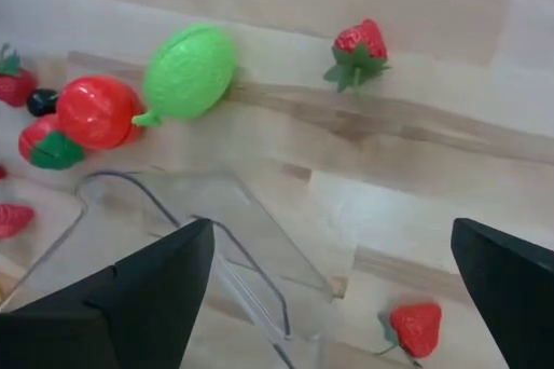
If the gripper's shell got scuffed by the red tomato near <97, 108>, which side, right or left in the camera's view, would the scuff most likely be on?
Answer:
left
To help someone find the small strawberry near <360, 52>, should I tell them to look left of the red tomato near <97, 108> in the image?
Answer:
no
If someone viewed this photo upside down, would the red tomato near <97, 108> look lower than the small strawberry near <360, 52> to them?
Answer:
no
